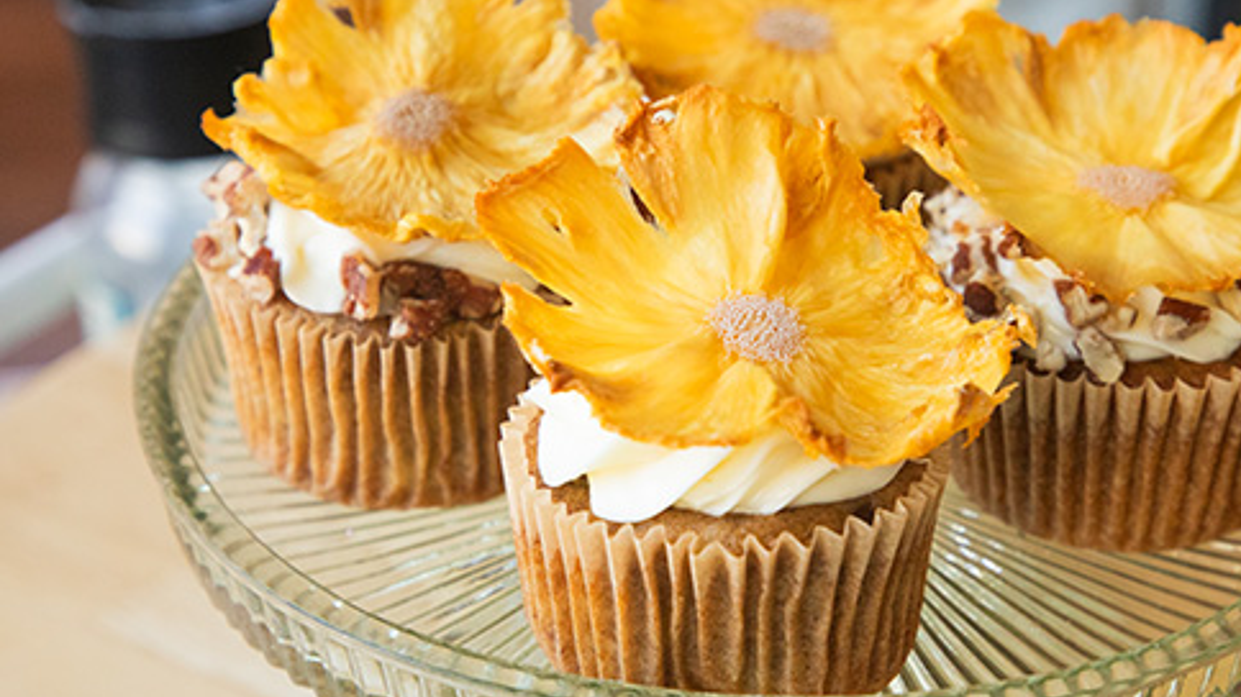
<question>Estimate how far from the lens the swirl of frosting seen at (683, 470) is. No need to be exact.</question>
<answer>17 inches</answer>
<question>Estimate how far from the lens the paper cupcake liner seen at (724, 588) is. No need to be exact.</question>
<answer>17 inches</answer>
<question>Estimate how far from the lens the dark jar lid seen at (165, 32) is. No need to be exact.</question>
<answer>28 inches</answer>
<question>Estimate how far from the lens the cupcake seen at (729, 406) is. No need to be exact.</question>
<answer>17 inches</answer>
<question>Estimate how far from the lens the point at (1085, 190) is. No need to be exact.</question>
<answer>19 inches</answer>
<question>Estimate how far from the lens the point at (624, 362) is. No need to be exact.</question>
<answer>17 inches</answer>
